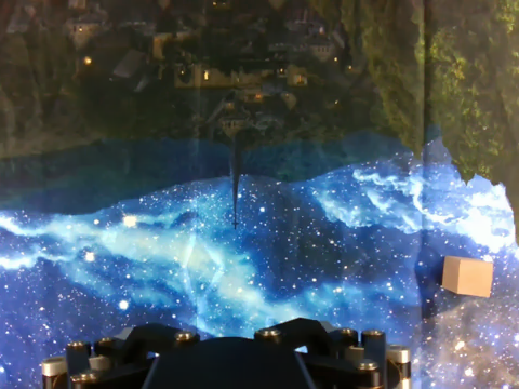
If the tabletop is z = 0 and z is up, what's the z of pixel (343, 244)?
0.0 cm
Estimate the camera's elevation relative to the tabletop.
44.7 cm
